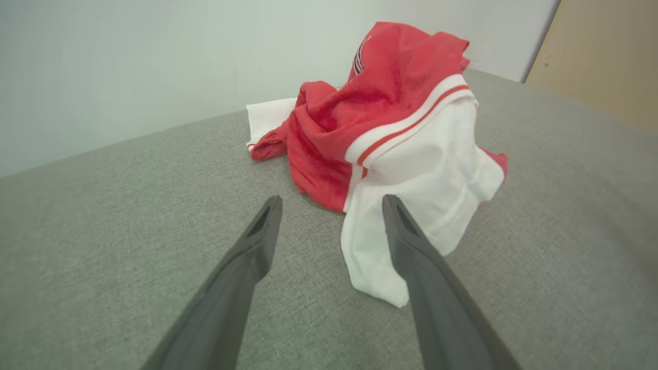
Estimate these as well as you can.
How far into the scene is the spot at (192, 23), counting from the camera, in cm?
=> 38
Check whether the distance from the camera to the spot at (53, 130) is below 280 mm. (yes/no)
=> No.
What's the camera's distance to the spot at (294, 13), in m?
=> 0.45
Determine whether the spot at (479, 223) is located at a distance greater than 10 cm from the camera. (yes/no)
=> Yes.
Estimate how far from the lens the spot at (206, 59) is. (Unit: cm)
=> 42
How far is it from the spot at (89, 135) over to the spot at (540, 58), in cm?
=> 158
